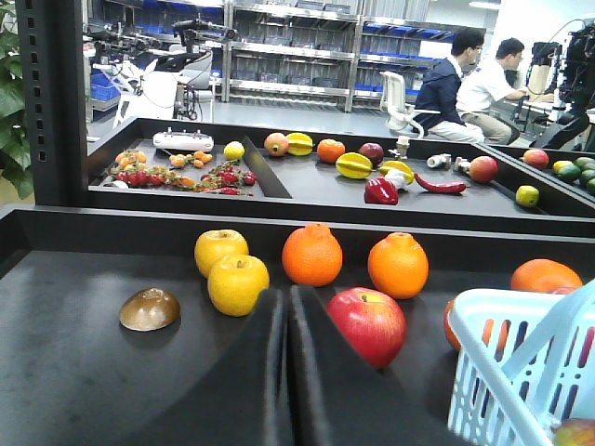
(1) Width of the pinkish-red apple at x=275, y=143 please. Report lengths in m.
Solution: 0.08 meters, roughly.
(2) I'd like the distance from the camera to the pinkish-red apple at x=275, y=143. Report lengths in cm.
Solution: Close to 142 centimeters.
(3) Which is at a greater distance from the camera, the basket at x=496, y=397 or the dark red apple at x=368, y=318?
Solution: That would be the dark red apple.
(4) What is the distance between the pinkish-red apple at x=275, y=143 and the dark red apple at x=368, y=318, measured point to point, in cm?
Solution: Around 96 centimeters.
